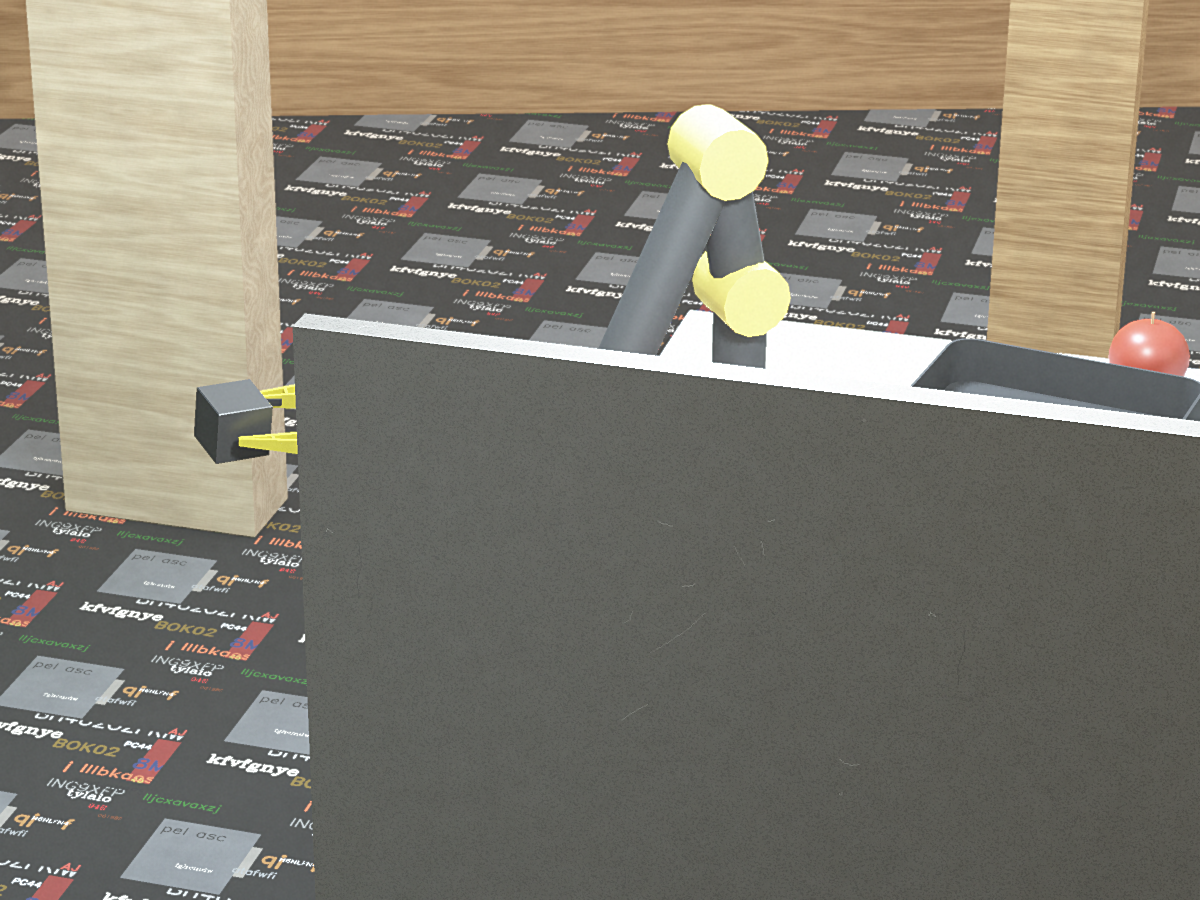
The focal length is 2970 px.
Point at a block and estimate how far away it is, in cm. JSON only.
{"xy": [231, 419], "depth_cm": 217.9}
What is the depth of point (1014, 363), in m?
2.501
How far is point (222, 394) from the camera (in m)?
2.197
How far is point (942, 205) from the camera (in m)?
5.210
